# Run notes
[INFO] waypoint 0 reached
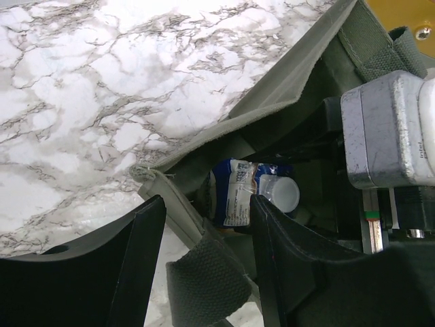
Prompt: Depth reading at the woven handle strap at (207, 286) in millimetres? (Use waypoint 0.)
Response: 140

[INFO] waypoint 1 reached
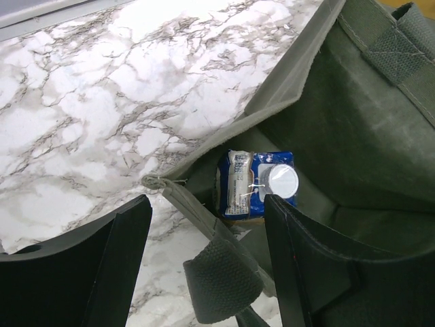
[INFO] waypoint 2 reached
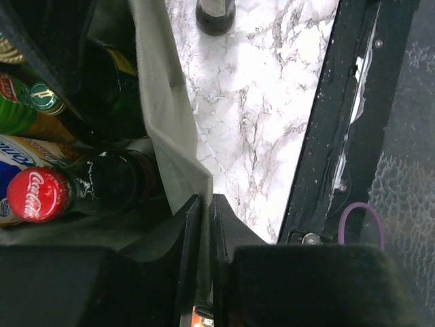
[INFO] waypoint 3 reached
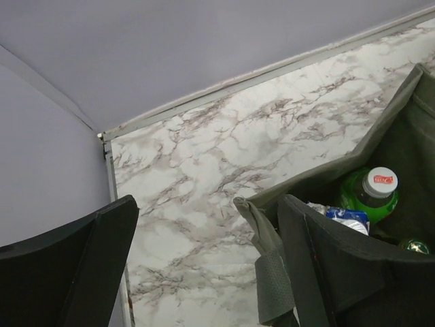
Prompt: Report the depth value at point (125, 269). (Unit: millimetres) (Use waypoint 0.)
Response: 85

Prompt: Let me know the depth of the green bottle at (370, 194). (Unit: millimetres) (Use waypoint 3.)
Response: 289

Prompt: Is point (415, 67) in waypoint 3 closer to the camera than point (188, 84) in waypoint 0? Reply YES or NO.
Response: YES

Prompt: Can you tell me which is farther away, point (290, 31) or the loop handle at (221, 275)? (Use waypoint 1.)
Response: point (290, 31)

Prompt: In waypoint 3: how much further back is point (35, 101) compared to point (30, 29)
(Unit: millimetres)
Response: 73

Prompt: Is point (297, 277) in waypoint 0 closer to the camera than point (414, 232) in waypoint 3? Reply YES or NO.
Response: YES

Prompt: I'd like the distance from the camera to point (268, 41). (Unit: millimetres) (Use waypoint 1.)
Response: 505

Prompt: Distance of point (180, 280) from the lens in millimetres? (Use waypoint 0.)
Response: 151

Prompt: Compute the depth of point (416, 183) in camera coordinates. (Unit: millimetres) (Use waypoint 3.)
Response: 297

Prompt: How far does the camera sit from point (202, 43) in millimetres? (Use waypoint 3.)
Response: 541

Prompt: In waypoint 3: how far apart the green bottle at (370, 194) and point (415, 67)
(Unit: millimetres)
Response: 131

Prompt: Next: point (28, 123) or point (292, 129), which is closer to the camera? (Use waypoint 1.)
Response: point (292, 129)

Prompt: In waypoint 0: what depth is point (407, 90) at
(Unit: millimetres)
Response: 99

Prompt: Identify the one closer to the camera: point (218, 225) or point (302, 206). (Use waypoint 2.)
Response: point (218, 225)

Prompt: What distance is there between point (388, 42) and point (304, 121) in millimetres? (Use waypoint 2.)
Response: 192

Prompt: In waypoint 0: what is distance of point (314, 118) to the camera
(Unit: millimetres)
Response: 172

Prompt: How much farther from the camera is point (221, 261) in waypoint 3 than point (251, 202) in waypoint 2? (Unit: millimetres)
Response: 73

